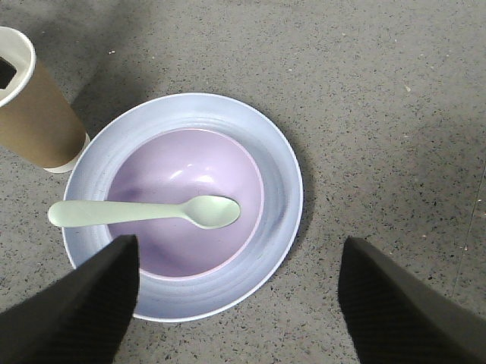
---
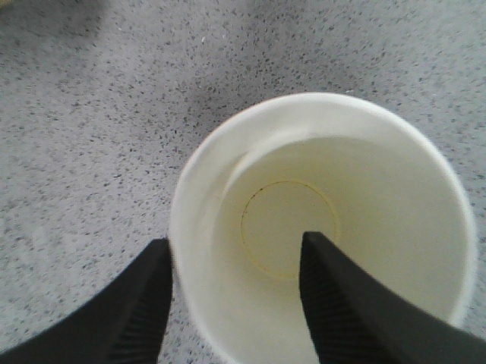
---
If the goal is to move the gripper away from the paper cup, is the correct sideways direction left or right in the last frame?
left
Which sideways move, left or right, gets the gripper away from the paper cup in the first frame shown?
right
